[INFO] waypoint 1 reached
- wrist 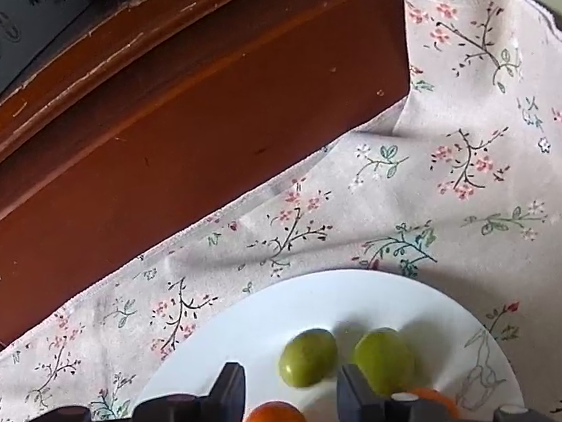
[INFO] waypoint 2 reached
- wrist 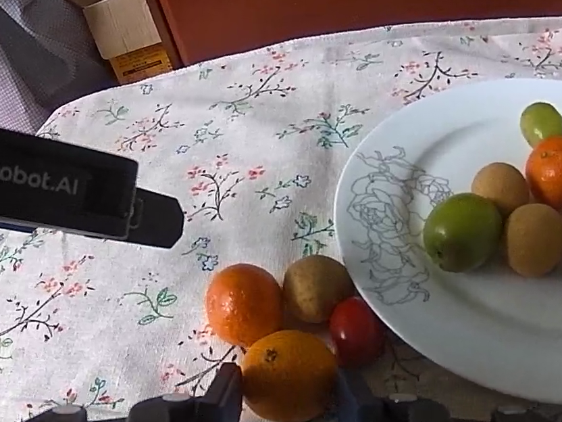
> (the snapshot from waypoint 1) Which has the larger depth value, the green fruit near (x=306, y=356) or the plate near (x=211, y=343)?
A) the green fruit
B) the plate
B
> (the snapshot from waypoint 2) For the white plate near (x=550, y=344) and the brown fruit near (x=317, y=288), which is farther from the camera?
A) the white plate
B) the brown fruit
B
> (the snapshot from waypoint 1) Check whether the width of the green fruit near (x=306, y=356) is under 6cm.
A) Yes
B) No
A
